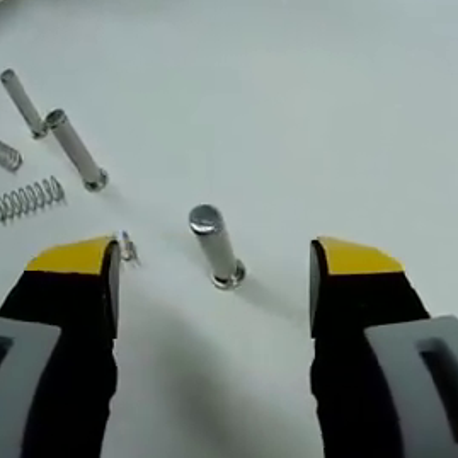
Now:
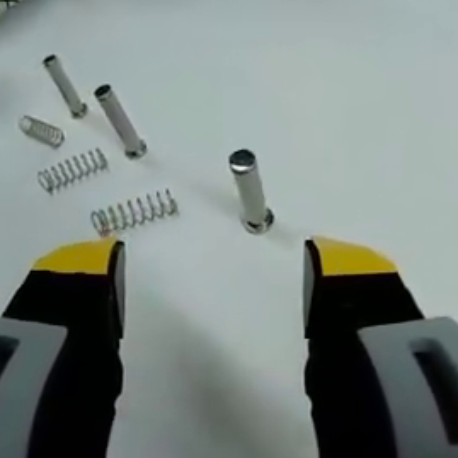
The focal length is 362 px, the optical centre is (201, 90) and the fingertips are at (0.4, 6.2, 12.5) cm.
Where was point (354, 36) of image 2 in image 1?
[347, 56]
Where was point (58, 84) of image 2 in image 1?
[16, 102]
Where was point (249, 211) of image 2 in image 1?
[217, 266]
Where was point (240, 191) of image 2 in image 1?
[205, 250]
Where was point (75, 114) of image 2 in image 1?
[36, 134]
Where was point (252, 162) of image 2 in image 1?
[217, 222]
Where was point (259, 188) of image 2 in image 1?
[227, 244]
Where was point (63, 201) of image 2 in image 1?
[17, 233]
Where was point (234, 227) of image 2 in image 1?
[201, 277]
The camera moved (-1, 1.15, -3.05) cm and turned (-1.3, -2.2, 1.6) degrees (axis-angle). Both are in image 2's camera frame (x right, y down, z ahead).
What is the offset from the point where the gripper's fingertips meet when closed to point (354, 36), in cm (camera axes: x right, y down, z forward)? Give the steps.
Same point in image 1: (347, 56)
Lens distortion: too large to triangulate
Estimated depth ≈ 29.0 cm
Right of the camera ≈ 13.2 cm
Down from the camera ≈ -4.6 cm
From the fingertips = (right, down, depth) − fingertips = (13.2, -4.6, 29.0) − (0.4, 6.2, 12.5) = (12.8, -10.8, 16.5) cm
Is that point where the fingertips would close? no
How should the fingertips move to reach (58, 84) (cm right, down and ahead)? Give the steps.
Same point in image 1: (16, 102)
Lens distortion: too large to triangulate
Estimated depth ≈ 27.6 cm
Right of the camera ≈ -11.5 cm
Down from the camera ≈ -0.5 cm
From the fingertips = (right, down, depth) − fingertips = (-11.5, -0.5, 27.6) − (0.4, 6.2, 12.5) = (-11.9, -6.7, 15.1) cm
Is that point where the fingertips would close? no
